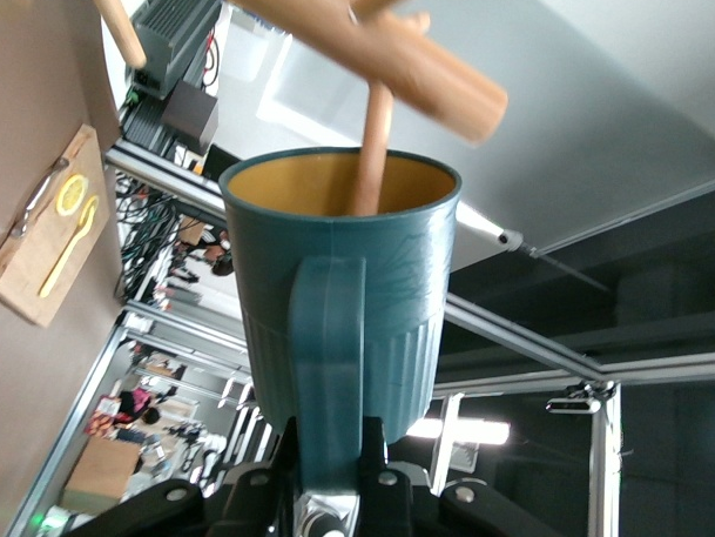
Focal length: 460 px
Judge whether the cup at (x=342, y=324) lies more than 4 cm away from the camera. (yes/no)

Yes

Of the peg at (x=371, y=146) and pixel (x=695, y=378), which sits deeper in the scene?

Pixel (x=695, y=378), it's more distant.

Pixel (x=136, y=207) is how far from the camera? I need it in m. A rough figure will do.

1.14 m or so.

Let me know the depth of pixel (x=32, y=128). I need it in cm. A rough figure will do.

The camera is 48 cm from pixel (x=32, y=128).

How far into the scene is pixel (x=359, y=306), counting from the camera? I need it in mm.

Estimated at 109 mm.

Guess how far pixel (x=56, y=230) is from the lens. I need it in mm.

639 mm.

